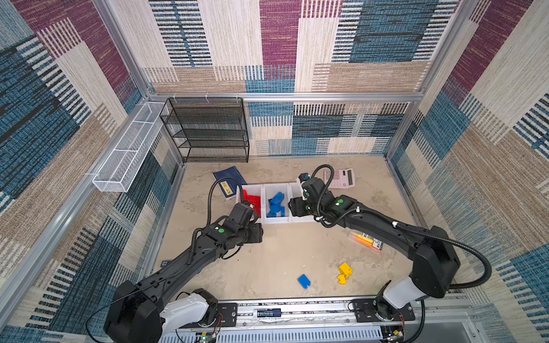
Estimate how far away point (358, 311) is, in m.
0.75
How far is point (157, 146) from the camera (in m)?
1.04
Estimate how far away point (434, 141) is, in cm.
90.5
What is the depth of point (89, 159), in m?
0.66
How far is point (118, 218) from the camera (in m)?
0.78
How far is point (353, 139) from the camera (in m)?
1.20
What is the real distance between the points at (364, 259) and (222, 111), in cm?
90.4
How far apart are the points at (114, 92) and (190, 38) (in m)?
0.33
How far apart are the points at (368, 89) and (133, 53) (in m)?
0.97
